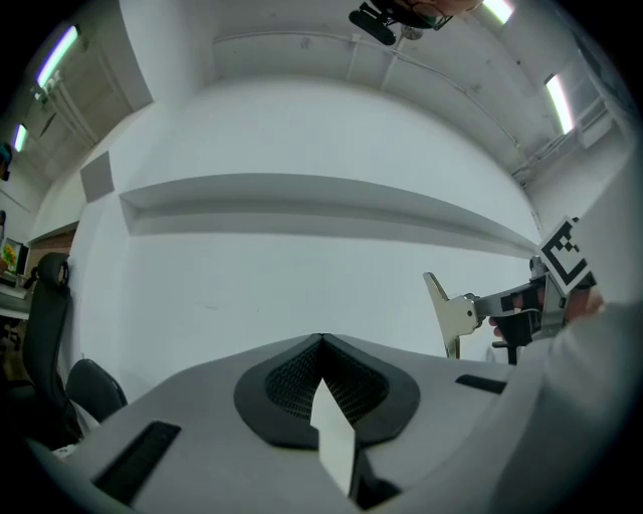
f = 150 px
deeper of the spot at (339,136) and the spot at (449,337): the spot at (339,136)
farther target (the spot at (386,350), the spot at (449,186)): the spot at (449,186)
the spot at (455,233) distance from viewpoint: 74 centimeters
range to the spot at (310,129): 59 centimeters
